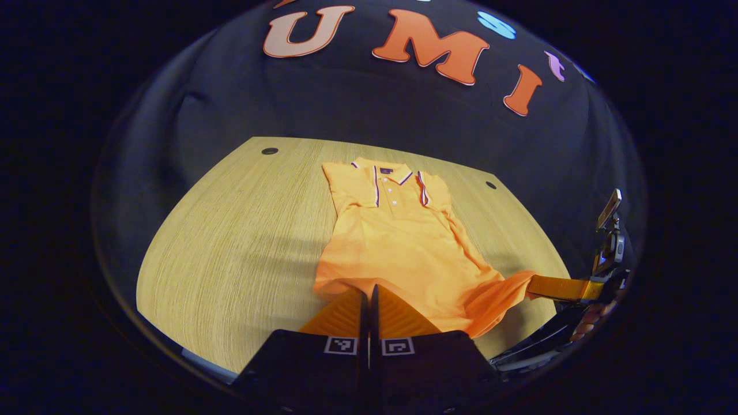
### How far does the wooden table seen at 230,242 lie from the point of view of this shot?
The depth is 25.2 cm.

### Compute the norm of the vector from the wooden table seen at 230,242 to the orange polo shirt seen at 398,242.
The distance is about 30.1 cm.

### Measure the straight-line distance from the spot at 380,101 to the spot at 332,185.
The distance is about 40.3 cm.

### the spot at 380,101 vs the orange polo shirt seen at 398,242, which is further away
That would be the spot at 380,101.

